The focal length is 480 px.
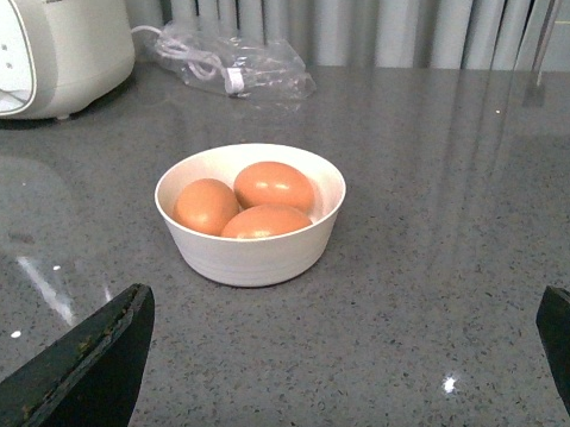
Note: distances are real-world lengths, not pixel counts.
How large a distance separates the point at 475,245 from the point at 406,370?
125 mm

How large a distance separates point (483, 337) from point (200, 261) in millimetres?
165

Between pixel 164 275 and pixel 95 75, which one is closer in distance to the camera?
pixel 164 275

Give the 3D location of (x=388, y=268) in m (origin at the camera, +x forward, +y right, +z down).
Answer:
(0.305, 0.067, 0.035)

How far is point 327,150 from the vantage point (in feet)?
1.490

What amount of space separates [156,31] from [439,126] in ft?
1.382

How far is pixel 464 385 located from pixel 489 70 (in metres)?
0.569

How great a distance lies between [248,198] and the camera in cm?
32.3

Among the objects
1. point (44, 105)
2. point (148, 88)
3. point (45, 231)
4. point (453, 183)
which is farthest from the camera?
point (148, 88)

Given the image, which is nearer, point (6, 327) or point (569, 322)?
point (569, 322)

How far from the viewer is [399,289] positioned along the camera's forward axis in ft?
0.948

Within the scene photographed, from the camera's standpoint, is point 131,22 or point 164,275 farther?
point 131,22

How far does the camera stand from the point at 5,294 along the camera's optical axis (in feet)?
0.946

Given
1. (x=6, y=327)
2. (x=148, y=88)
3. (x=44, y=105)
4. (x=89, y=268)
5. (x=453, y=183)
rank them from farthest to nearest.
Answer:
(x=148, y=88)
(x=44, y=105)
(x=453, y=183)
(x=89, y=268)
(x=6, y=327)

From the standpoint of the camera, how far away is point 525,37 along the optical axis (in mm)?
665

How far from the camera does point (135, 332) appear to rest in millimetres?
92

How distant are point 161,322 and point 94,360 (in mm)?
198

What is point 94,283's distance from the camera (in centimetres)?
29.7

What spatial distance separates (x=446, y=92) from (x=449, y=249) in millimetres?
342

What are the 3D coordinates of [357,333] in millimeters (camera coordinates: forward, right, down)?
(260, 40, 65)

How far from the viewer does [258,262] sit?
0.877 ft

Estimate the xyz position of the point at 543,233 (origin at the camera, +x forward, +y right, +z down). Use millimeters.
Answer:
(336, 187, 15)

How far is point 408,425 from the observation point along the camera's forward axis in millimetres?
215
